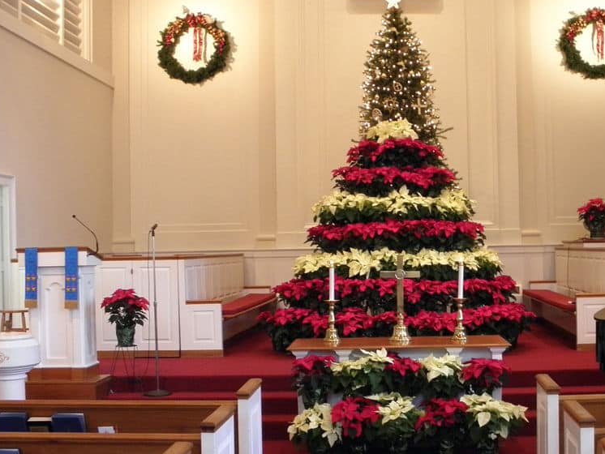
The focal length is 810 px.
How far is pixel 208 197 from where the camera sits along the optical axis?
11.9 metres

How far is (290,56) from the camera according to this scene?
11482 mm

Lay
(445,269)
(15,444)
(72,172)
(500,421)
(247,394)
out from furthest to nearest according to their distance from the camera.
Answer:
(72,172)
(445,269)
(500,421)
(247,394)
(15,444)

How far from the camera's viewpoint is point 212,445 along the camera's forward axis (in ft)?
10.8

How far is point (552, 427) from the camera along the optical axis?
3.65 meters

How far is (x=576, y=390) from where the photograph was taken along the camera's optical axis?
6.54 m

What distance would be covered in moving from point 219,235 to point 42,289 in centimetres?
488

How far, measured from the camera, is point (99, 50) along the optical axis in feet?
38.2

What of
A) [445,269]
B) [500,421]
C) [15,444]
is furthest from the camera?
[445,269]

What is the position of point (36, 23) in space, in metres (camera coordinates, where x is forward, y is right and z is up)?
(9.70, -2.97, 2.29)

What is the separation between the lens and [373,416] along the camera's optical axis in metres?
5.08

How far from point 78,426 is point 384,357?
6.79 ft

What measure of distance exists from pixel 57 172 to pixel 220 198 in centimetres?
246

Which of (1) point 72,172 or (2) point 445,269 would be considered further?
(1) point 72,172

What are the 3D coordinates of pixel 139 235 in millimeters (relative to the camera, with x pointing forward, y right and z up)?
(11911, -2288, -131)

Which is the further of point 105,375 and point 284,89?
point 284,89

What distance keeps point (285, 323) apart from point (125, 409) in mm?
3149

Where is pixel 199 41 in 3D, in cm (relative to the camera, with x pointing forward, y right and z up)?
(1184, -143, 260)

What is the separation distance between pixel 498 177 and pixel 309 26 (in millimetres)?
3359

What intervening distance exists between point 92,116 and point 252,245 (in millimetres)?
2726

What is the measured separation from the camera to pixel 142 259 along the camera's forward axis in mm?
8588

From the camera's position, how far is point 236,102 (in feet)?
38.9

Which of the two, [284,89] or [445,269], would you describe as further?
[284,89]
